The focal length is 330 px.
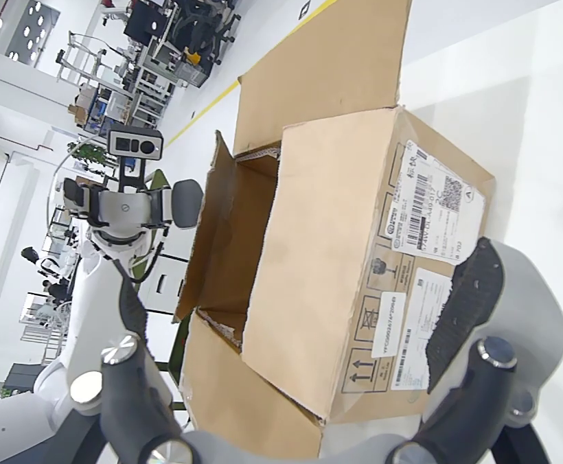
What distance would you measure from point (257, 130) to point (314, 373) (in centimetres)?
30.4

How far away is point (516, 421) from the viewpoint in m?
0.067

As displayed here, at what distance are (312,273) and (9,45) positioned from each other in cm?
738.7

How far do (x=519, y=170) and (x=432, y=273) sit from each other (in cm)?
14.4

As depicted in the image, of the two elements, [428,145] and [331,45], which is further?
[331,45]

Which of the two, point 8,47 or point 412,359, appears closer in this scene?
point 412,359

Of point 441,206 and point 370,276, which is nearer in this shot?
point 370,276

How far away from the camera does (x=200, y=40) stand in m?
3.686

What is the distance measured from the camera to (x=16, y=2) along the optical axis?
210.12 inches

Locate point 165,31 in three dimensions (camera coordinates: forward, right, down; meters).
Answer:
(3.629, -1.276, -2.197)

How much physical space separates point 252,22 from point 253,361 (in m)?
3.709

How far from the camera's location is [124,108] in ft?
16.462

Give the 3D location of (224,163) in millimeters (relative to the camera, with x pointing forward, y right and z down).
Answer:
(456, -80, -95)

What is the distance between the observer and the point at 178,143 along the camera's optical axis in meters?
4.284

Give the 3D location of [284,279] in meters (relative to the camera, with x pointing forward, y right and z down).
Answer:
(0.280, 0.001, 0.040)

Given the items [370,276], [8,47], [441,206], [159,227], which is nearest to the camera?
[370,276]

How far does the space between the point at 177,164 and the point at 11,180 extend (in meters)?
3.778

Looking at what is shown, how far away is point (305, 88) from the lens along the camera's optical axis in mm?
329

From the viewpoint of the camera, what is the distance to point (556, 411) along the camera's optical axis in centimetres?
22.2

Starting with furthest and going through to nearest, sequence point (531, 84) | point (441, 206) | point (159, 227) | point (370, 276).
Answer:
point (159, 227)
point (531, 84)
point (441, 206)
point (370, 276)

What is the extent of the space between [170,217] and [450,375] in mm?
377

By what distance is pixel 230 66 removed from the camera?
343.8 cm

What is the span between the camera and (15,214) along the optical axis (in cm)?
572.1
